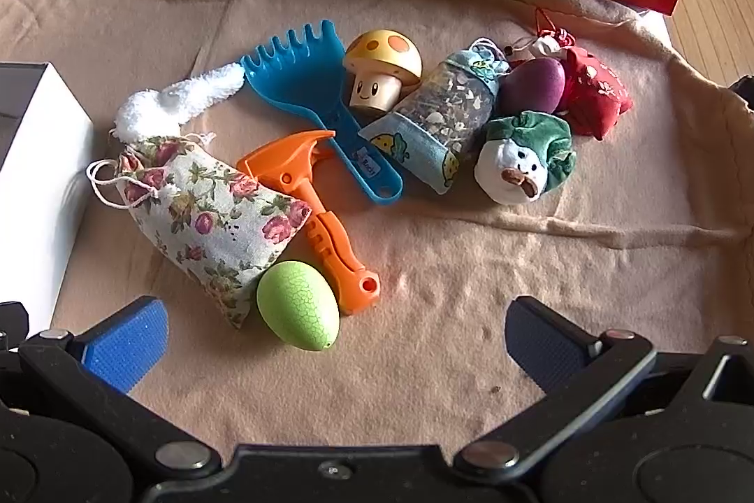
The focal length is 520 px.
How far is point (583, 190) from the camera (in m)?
0.373
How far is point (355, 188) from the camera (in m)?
0.374
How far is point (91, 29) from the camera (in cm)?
44.5
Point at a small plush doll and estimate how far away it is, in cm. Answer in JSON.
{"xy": [527, 157], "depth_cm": 32.9}
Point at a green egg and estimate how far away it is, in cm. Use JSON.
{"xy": [298, 306], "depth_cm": 32.0}
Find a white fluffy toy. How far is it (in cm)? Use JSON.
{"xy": [150, 113], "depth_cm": 36.4}
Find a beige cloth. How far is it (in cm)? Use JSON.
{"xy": [658, 240], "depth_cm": 35.3}
